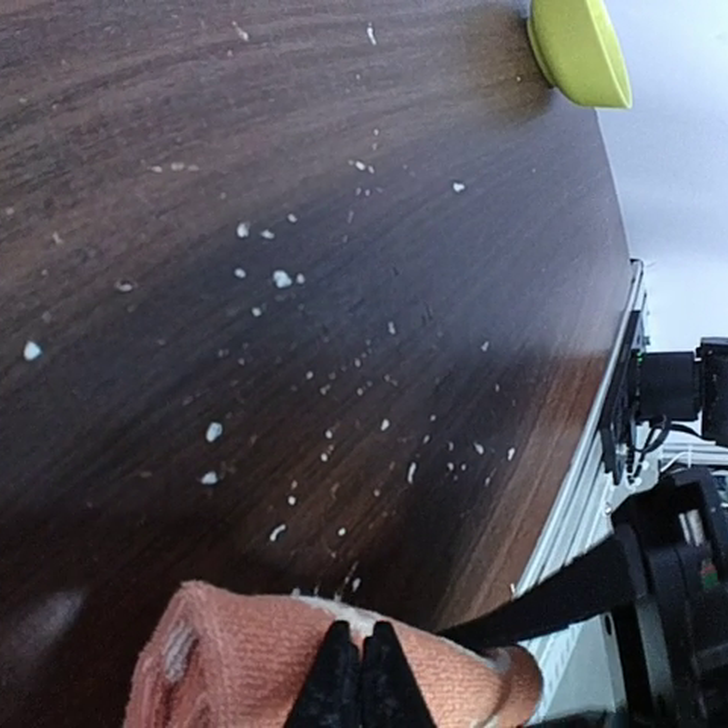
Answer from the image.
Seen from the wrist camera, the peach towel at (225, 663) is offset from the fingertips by 22 mm to the left.
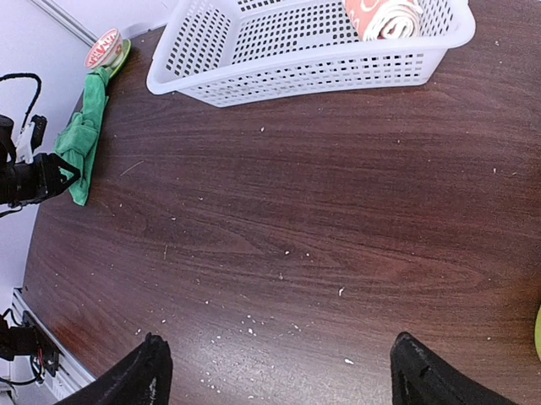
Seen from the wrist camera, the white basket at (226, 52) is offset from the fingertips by 77 mm to the left.
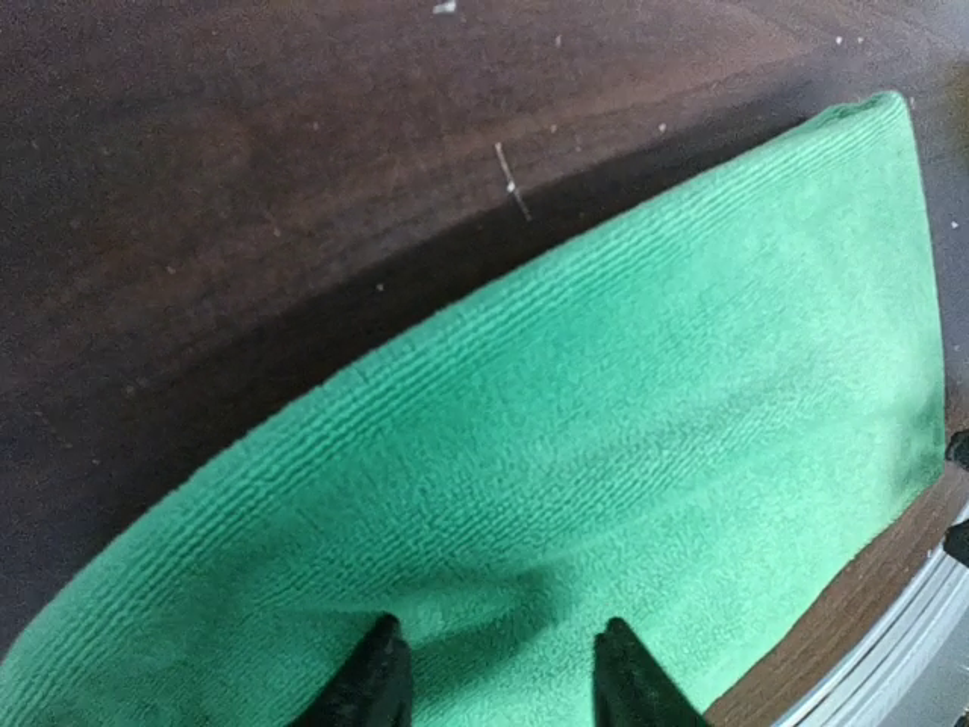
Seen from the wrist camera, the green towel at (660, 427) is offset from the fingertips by 33 mm to the right.
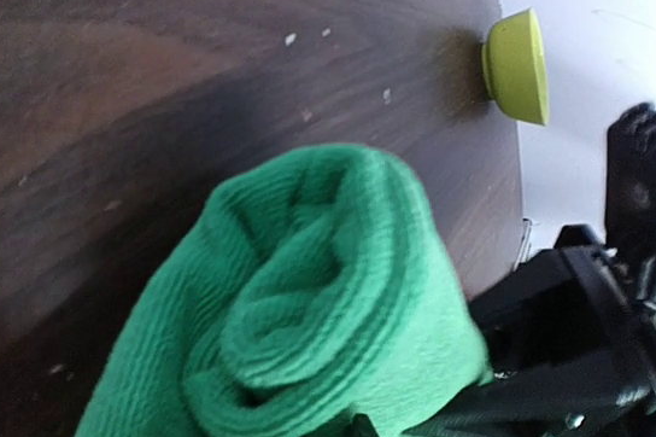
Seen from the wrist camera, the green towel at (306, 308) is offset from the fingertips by 4 mm to the left.
